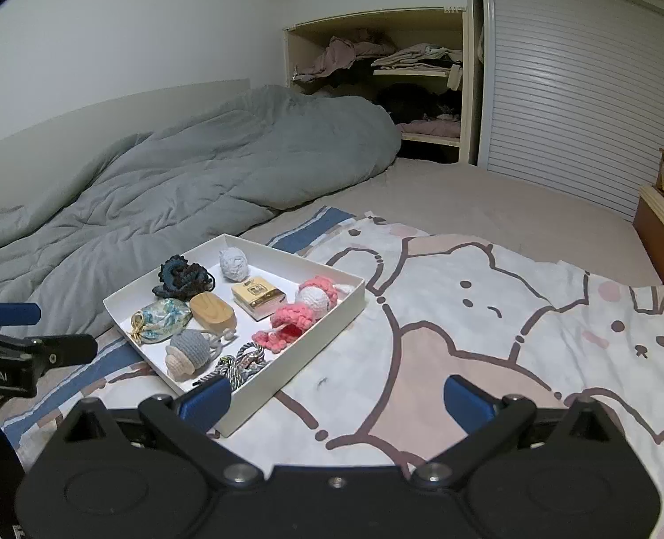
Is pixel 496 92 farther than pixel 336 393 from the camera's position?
Yes

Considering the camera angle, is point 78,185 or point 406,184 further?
point 406,184

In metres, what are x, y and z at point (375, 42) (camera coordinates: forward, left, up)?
(1.244, -0.190, 1.047)

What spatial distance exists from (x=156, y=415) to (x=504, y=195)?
3.187 feet

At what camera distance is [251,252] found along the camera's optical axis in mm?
562

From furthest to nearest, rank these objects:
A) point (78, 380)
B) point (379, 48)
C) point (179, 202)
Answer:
1. point (379, 48)
2. point (179, 202)
3. point (78, 380)

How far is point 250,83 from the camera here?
1.186 meters

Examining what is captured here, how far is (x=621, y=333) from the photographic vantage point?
1.077 ft

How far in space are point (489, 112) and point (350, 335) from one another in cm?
98.3

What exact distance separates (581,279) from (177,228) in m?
0.739

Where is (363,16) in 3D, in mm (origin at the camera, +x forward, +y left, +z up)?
(1009, -111, 997)

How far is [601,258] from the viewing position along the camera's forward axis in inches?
21.07

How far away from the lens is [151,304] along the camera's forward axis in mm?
451

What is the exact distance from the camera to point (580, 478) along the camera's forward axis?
0.131ft

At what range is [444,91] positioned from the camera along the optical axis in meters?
1.252

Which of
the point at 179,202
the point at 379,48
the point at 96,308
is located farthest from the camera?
the point at 379,48

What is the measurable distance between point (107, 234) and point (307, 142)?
63.0 cm

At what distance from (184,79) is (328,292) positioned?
3.394 feet

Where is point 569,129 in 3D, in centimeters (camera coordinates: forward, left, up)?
(80.2, -76.5, 47.8)

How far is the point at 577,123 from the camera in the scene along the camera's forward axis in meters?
0.775

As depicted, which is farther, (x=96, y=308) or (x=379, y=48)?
(x=379, y=48)

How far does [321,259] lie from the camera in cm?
56.0

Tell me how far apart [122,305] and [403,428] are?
44.6 cm
